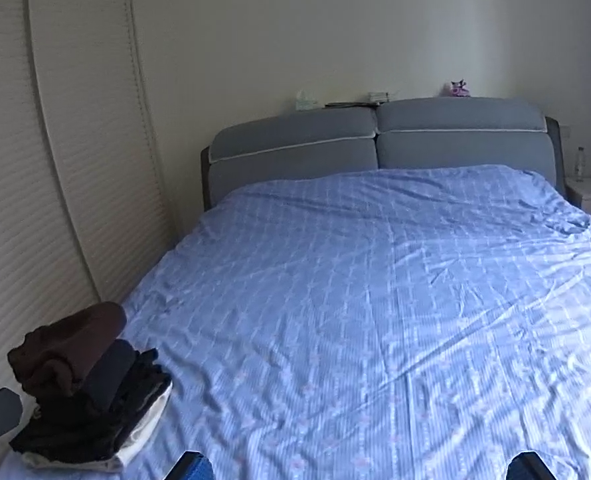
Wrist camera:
Depth reading at the blue patterned sheet at column 420, row 379?
A. 2.3 ft B. 1.5 ft
Answer: A
Depth to the grey headboard at column 381, row 141, please.
A. 6.6 ft B. 12.6 ft
Answer: A
What's the front-to-back distance from the spot at pixel column 409, row 406 to the spot at pixel column 217, row 31, relative to the camera?
A. 3.4 ft B. 5.4 ft C. 2.2 ft D. 1.4 ft
Answer: B
Let me know the depth of the spot at pixel column 325, row 240.
A. 4.6 ft B. 10.3 ft C. 6.9 ft
Answer: A
